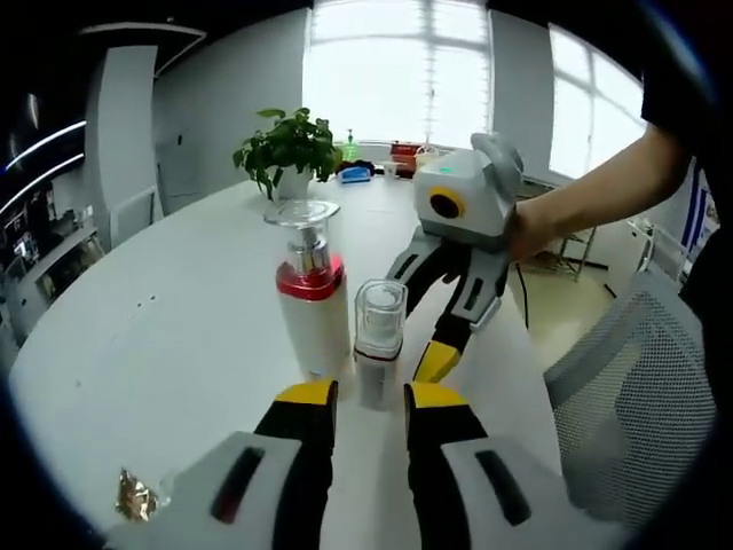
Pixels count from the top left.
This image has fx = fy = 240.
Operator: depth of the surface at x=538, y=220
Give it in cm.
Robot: 18.6cm.
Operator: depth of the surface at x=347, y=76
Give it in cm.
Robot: 170.6cm.
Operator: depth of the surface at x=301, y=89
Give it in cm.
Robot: 177.8cm.
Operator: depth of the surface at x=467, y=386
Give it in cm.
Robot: 21.1cm.
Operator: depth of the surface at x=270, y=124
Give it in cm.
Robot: 197.9cm.
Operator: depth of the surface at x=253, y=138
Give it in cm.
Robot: 66.1cm.
